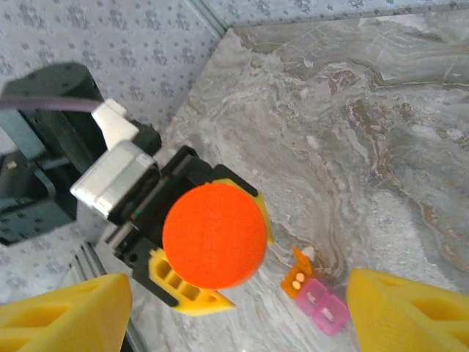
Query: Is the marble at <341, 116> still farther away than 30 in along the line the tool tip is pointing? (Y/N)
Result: N
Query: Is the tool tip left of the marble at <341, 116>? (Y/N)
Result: Y
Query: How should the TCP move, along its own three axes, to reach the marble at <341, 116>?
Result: right by 6.7 in, down by 1.4 in and forward by 15.1 in
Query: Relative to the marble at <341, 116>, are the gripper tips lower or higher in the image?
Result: lower
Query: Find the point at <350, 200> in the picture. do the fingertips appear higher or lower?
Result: lower
